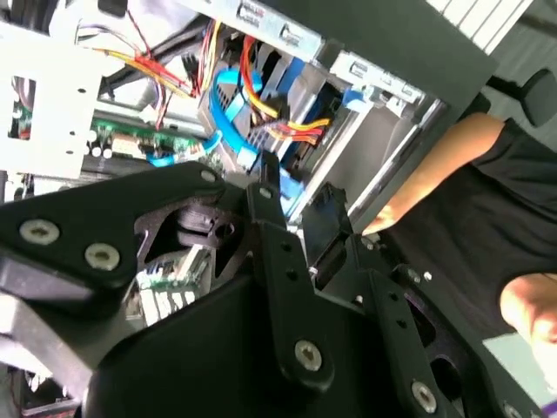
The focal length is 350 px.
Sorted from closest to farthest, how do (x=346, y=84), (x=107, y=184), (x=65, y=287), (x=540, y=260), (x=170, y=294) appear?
(x=65, y=287), (x=107, y=184), (x=346, y=84), (x=170, y=294), (x=540, y=260)

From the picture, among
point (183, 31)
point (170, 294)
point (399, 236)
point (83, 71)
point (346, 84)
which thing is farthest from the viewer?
point (399, 236)

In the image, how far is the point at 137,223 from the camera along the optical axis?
0.080 metres

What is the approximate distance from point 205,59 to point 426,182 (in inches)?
18.14

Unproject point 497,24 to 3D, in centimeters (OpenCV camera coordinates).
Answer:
(28.6, -23.7, 44.3)

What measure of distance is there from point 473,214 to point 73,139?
28.93 inches

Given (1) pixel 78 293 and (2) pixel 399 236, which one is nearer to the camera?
(1) pixel 78 293

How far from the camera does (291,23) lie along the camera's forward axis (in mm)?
148

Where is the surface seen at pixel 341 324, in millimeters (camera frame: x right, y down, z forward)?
(16, 28, 83)

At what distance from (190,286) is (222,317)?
47.5 cm

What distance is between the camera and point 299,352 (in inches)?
2.53

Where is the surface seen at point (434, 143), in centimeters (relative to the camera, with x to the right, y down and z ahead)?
(11.5, -4.7, 25.0)

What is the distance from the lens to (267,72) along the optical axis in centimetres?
25.1

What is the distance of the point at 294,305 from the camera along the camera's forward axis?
74 millimetres

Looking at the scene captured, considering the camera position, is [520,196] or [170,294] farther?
[520,196]

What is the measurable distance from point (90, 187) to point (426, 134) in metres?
0.224

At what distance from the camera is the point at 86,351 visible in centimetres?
6.0

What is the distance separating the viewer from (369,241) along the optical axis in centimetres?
12.7

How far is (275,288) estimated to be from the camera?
0.075 meters

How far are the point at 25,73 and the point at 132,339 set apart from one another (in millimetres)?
118

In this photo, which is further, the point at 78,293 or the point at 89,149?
the point at 89,149

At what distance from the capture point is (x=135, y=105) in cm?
30.8

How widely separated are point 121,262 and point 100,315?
0.035 feet
